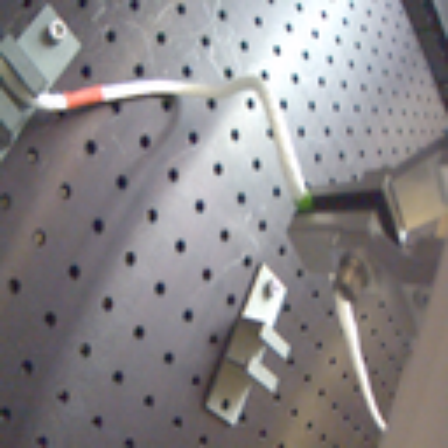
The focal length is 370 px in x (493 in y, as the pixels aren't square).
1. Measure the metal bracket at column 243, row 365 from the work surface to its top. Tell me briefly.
It's 2.9 cm tall.
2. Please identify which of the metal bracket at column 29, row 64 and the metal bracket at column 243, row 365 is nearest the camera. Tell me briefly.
I'd say the metal bracket at column 29, row 64.
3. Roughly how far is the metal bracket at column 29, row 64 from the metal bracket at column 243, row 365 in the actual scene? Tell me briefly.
~18.5 cm
